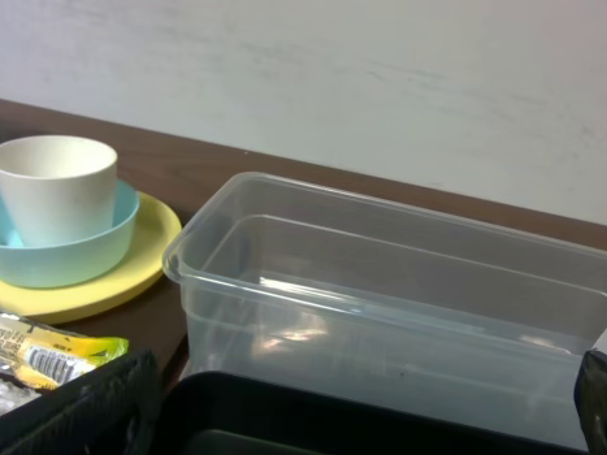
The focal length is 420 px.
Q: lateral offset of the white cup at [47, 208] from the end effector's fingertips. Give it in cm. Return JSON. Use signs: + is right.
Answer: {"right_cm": -22}
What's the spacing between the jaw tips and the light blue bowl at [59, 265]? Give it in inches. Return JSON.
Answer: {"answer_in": 11}
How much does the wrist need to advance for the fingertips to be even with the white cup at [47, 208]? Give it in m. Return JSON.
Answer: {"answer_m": 0.19}
